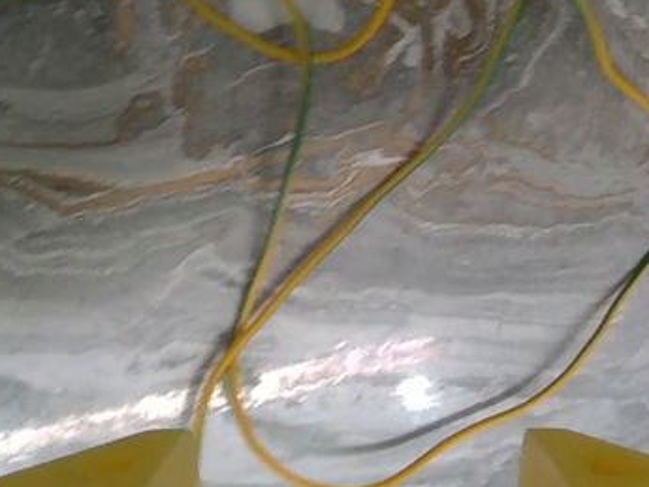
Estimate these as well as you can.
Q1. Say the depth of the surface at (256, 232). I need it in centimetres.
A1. around 14.2 centimetres

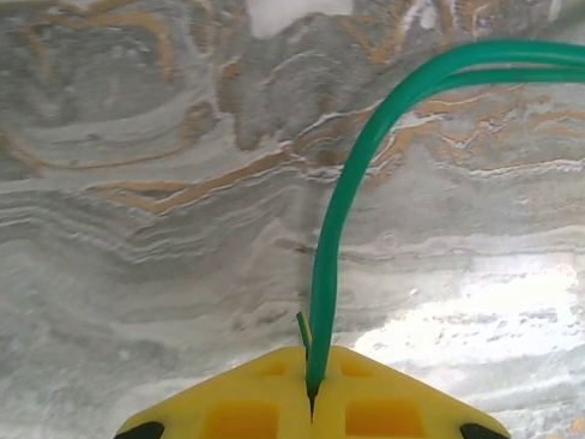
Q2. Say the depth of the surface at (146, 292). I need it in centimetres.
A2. around 10.9 centimetres

